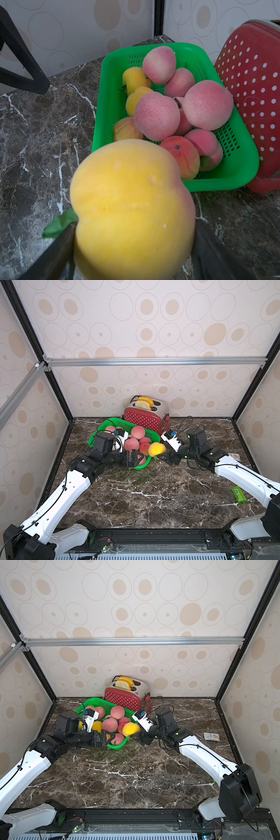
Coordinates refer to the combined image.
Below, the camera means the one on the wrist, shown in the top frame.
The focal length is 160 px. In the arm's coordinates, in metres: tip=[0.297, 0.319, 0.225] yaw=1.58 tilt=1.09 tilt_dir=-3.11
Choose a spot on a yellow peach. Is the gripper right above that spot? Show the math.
Yellow peach: pixel (131, 205)
Where the gripper would land: (136, 228)
Error right in the picture ≈ -0.002 m
Error up in the picture ≈ 0.005 m
Picture right, in the arm's axes = (cos(yaw), sin(yaw)) = (cos(1.58), sin(1.58)) = (-0.009, 1.000)
Picture up, in the arm's axes = (-sin(yaw), cos(yaw)) = (-1.000, -0.009)
Move = error right * picture right + error up * picture up = -0.002 * (-0.009, 1.000) + 0.005 * (-1.000, -0.009) = (-0.005, -0.002) m
Goal = tip + move = (0.297, 0.319) + (-0.005, -0.002) = (0.292, 0.317) m
Distance to move = sqrt((-0.005)^2 + (-0.002)^2) = 0.005 m
Lined up (within 0.02 m)? 0.005 < 0.02, so yes
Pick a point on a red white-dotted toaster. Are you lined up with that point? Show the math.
Red white-dotted toaster: pixel (276, 97)
Where the gripper would land: (136, 228)
Error right in the picture ≈ 0.195 m
Error up in the picture ≈ 0.162 m
Picture right, in the arm's axes = (cos(yaw), sin(yaw)) = (cos(1.58), sin(1.58)) = (-0.009, 1.000)
Picture up, in the arm's axes = (-sin(yaw), cos(yaw)) = (-1.000, -0.009)
Move = error right * picture right + error up * picture up = 0.195 * (-0.009, 1.000) + 0.162 * (-1.000, -0.009) = (-0.164, 0.194) m
Goal = tip + move = (0.297, 0.319) + (-0.164, 0.194) = (0.133, 0.513) m
Distance to move = sqrt((-0.164)^2 + 0.194^2) = 0.254 m
Lined up (within 0.02 m)? 0.254 >= 0.02, so no
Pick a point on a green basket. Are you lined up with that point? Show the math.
Green basket: pixel (248, 157)
Where the gripper would land: (136, 228)
Error right in the picture ≈ 0.168 m
Error up in the picture ≈ 0.108 m
Picture right, in the arm's axes = (cos(yaw), sin(yaw)) = (cos(1.58), sin(1.58)) = (-0.009, 1.000)
Picture up, in the arm's axes = (-sin(yaw), cos(yaw)) = (-1.000, -0.009)
Move = error right * picture right + error up * picture up = 0.168 * (-0.009, 1.000) + 0.108 * (-1.000, -0.009) = (-0.110, 0.167) m
Goal = tip + move = (0.297, 0.319) + (-0.110, 0.167) = (0.187, 0.486) m
Distance to move = sqrt((-0.110)^2 + 0.167^2) = 0.200 m
Lined up (within 0.02 m)? 0.200 >= 0.02, so no
